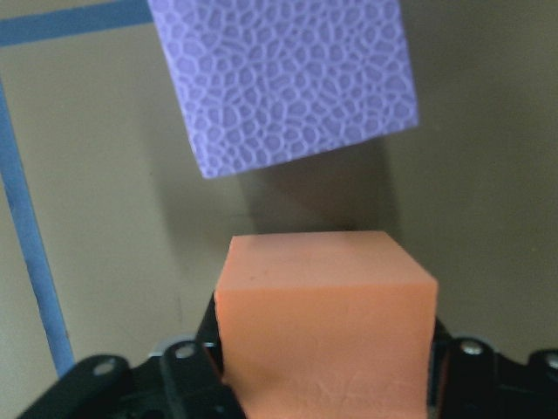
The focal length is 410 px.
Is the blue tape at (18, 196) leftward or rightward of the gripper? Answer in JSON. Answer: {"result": "left"}
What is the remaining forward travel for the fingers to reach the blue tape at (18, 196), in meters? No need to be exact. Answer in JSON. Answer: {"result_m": 0.02}
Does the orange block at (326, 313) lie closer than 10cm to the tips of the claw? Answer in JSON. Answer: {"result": true}
